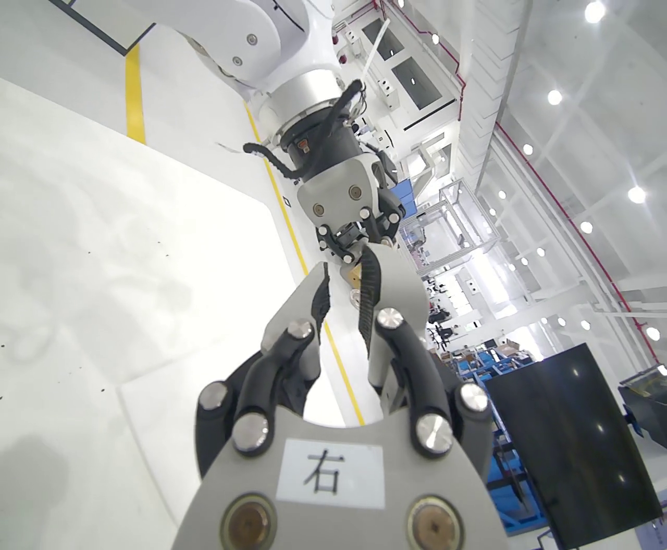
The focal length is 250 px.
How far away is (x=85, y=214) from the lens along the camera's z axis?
302mm

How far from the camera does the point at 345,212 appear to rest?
0.686 feet

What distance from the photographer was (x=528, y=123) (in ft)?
14.724

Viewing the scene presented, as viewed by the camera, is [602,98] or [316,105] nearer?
[316,105]

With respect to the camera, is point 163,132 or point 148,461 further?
point 163,132

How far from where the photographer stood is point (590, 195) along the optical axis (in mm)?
3850

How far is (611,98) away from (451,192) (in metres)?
2.235

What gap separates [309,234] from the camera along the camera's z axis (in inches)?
122.04

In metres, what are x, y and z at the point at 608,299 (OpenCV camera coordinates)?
(4.513, 0.634, 4.027)

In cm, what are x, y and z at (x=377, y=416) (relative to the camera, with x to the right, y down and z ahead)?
(34.7, 154.0, 244.4)

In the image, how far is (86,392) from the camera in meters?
0.229

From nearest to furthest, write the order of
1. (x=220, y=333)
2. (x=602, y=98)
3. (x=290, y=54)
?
(x=290, y=54)
(x=220, y=333)
(x=602, y=98)

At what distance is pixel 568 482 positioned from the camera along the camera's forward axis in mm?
1549

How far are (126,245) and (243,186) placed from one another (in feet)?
6.785

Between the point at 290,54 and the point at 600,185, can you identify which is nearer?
the point at 290,54

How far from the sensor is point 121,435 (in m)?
0.237

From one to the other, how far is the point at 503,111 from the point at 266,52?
660.6 centimetres

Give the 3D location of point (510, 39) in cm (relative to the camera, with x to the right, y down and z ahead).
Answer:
(251.4, -336.4, 352.2)

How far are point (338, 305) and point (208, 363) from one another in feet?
8.473

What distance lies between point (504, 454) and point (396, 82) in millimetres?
7538

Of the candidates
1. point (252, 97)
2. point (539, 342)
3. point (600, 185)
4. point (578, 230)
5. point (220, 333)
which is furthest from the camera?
point (539, 342)

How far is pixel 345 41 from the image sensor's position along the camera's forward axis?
616.5 cm

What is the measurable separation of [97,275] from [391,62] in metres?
8.051
